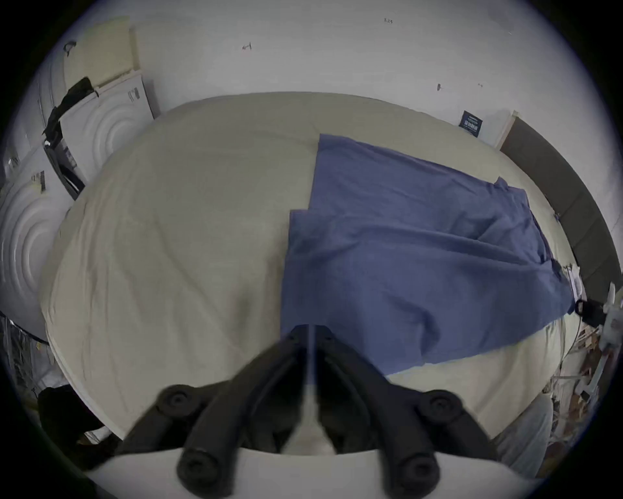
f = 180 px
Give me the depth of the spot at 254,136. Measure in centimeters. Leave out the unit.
30.4
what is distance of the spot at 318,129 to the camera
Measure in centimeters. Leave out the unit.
33.3
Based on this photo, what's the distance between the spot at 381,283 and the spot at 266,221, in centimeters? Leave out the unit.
13.3
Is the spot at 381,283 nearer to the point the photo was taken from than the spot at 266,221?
Yes.
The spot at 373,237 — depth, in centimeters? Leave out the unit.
18.4
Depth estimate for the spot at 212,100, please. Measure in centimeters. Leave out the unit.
59.4
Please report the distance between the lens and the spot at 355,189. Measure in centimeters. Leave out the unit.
22.2
